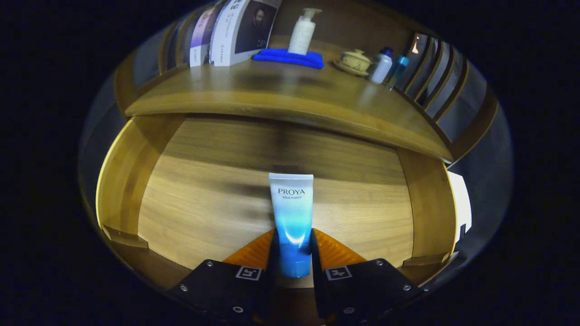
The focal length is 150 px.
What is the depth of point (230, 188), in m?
0.187
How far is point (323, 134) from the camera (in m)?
0.266
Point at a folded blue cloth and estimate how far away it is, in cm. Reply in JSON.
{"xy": [288, 58], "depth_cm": 20.0}
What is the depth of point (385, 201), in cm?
21.6
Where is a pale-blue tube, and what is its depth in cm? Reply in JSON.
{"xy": [291, 213], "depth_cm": 12.4}
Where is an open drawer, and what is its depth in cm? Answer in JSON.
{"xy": [181, 181], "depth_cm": 17.4}
